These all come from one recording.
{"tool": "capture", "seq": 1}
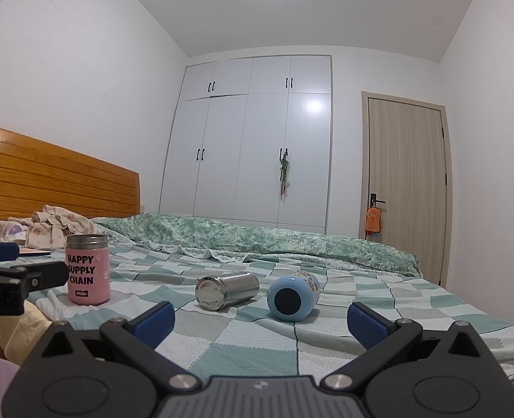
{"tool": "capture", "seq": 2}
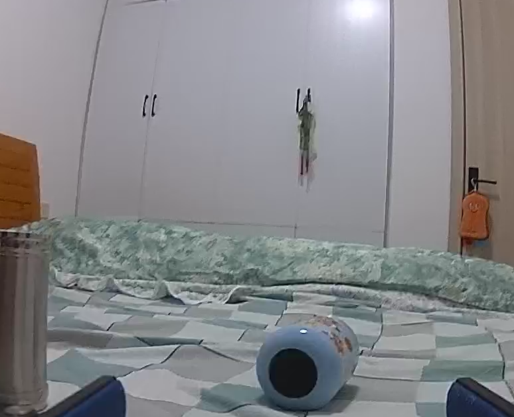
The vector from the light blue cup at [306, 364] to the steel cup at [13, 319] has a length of 0.25 m.
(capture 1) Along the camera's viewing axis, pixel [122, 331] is 0.08 m out.
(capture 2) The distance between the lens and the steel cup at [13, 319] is 0.35 m.
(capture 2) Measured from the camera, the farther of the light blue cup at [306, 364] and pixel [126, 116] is pixel [126, 116].
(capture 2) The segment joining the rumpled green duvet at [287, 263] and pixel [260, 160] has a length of 1.36 m.
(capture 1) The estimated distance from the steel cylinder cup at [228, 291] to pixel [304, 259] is 0.69 m.
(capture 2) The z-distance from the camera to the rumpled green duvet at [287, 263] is 1.23 m.
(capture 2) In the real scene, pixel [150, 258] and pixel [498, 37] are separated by 2.09 m, point to point.
